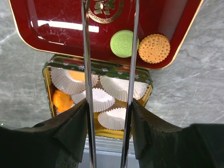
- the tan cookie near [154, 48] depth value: 21.1 cm
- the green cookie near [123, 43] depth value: 21.2 cm
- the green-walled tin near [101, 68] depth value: 20.8 cm
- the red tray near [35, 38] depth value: 21.7 cm
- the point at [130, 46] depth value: 21.4 cm
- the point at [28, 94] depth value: 31.4 cm
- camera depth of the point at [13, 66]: 26.5 cm
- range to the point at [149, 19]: 19.7 cm
